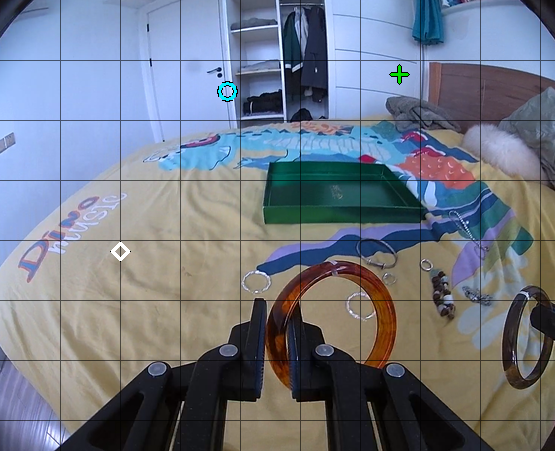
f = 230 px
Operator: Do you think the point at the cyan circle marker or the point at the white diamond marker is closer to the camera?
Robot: point at the white diamond marker
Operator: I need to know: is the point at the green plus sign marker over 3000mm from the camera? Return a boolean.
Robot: false
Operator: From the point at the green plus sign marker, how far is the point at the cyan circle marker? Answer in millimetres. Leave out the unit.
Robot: 1574
